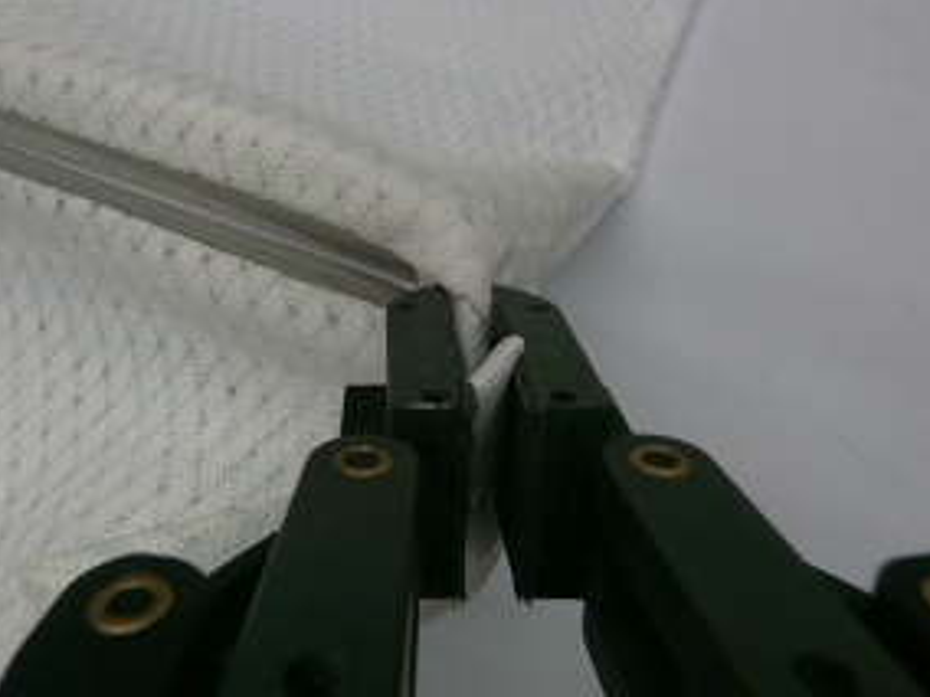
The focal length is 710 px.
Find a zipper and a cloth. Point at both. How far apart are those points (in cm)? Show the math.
Zipper: pixel (201, 211), depth ≈ 15.2 cm
Cloth: pixel (27, 387), depth ≈ 14.9 cm
Gap across the image ≈ 5.2 cm
Depth gap = 15.2 − 14.9 = 0.3 cm
Total distance = √(gap across the image² + depth gap²) = √(5.2² + 0.3²) = 5.2 cm
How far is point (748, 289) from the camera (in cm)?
17.4
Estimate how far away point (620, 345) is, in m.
0.164
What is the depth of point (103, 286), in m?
0.161
